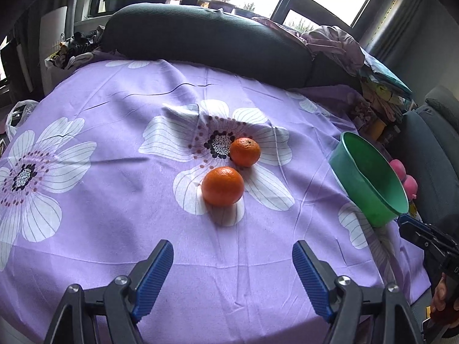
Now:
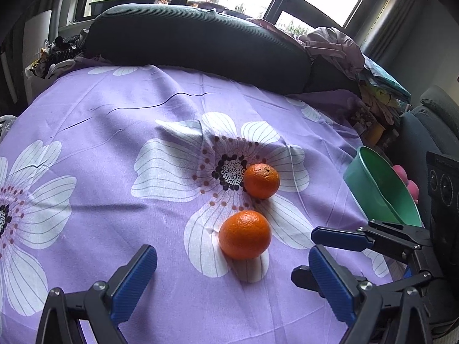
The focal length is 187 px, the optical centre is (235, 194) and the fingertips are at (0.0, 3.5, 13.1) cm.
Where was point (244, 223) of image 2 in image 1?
[221, 174]
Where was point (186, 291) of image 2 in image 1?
[168, 218]
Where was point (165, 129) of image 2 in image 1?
[169, 109]
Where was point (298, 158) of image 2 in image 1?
[282, 137]
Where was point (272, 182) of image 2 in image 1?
[252, 151]
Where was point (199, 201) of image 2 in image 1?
[191, 164]
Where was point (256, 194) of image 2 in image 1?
[239, 161]
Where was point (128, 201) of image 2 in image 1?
[135, 155]
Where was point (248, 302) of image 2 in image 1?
[219, 240]
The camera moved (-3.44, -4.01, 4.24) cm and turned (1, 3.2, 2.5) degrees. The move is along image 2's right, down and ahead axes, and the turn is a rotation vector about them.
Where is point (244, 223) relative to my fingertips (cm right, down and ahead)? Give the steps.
Match in image 1: (221, 174)
Lens distortion: small
With the camera's turn undone = (221, 174) rotated by (-1, -3.2, -2.5) degrees = (210, 178)
Parallax in y = 178 − 223 = -45 px
Pixels from centre = 178 − 194 = -16 px
Depth = (focal length × move down − pixels from centre × move ahead) ÷ parallax = (187 × (-4.01) − (-16) × 4.24) ÷ (-45) = (-749.87 − (-67.84)) ÷ (-45) = -682.03 ÷ (-45) = 15.2 cm
Right of the camera = (x − centre x) × depth ÷ focal length = (244 − 235) × 15.2 ÷ 187 = 0.7 cm
Down from the camera = (y − centre y) × depth ÷ focal length = (223 − 194) × 15.2 ÷ 187 = 2.4 cm
Offset = (right, down, depth) − fingertips = (0.7, 2.4, 15.2) − (0.0, 3.5, 13.1) = (0.7, -1.1, 2.1) cm
Would the fingertips close on that exact spot? no
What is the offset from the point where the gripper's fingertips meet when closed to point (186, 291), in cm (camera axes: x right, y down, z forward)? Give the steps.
Match in image 1: (168, 218)
Lens distortion: too large to triangulate
Depth ≈ 11.5 cm
Right of the camera ≈ -3.4 cm
Down from the camera ≈ 6.8 cm
Offset = (right, down, depth) − fingertips = (-3.4, 6.8, 11.5) − (0.0, 3.5, 13.1) = (-3.4, 3.3, -1.6) cm
Would the fingertips close on that exact spot? no
